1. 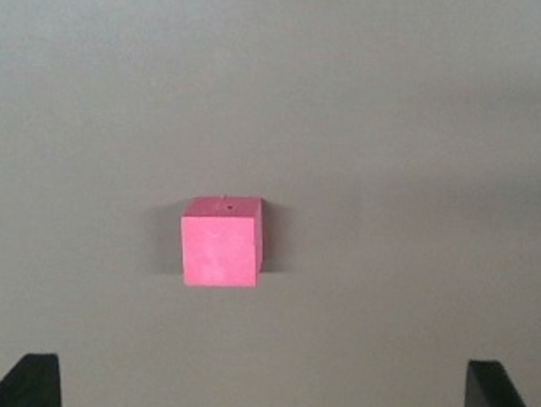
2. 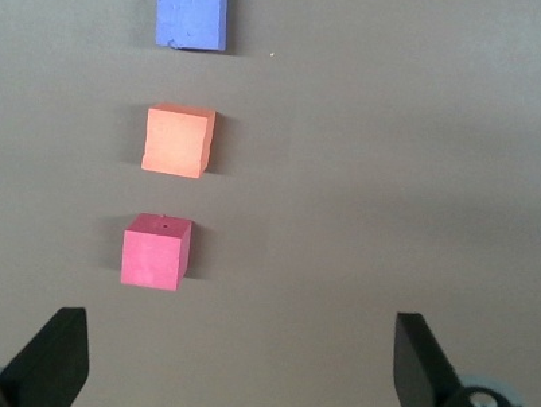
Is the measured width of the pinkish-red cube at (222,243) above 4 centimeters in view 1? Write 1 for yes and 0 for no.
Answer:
1
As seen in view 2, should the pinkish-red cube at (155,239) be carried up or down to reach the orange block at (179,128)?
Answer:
up
